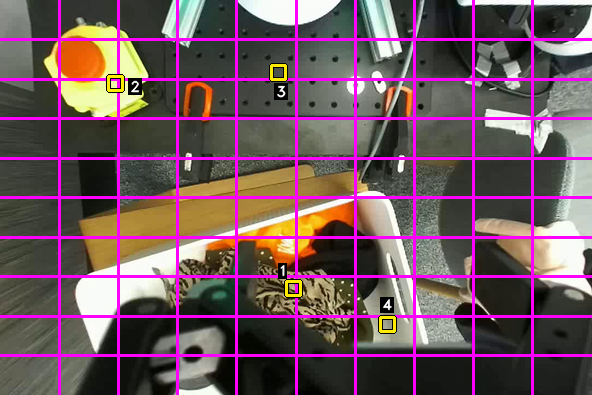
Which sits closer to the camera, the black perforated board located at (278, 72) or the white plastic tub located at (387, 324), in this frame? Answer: black perforated board
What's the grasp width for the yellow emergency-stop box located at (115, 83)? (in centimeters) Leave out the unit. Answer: 8.7
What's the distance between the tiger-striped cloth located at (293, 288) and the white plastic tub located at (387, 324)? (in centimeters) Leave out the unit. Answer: 19.2
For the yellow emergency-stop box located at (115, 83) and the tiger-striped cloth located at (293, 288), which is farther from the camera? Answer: tiger-striped cloth
